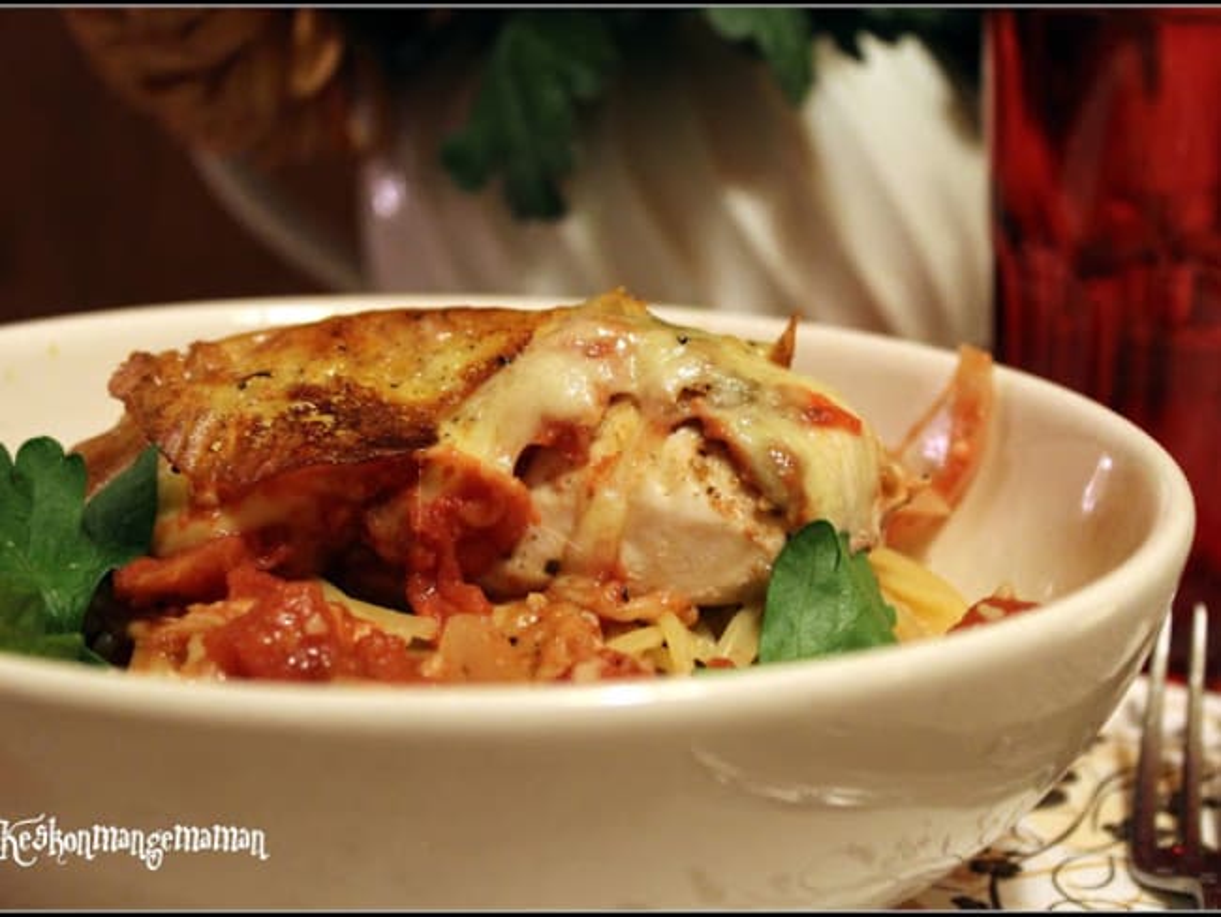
The Euclidean distance from the golden crust on chicken seen at (314,391) to the silver fork seen at (1146,803) measures 147mm.
The estimated depth of the golden crust on chicken from the camera is 352mm.
